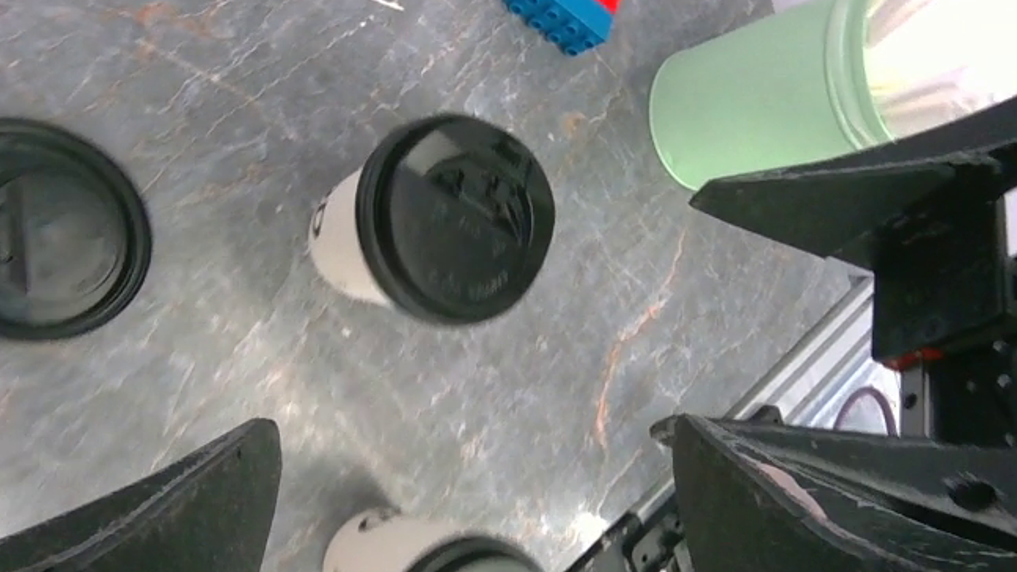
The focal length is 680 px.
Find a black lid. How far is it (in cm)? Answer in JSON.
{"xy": [19, 233], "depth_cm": 28.7}
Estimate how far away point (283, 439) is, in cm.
36.2
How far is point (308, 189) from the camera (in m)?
0.362
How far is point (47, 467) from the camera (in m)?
0.304
